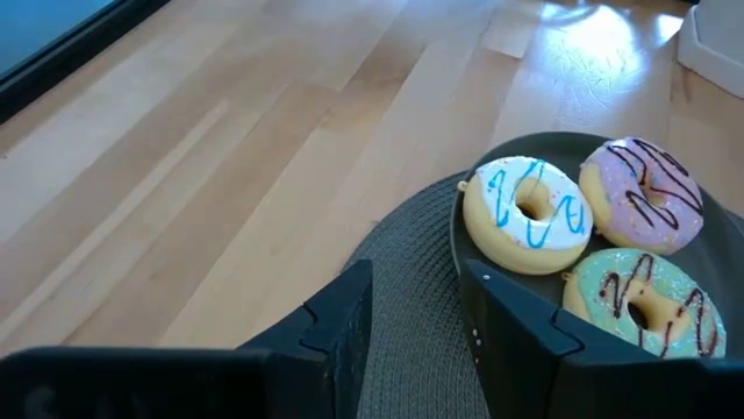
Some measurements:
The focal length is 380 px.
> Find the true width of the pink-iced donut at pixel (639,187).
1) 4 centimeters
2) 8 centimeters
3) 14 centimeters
2) 8 centimeters
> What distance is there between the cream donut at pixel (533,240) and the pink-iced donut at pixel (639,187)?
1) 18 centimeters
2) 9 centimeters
2) 9 centimeters
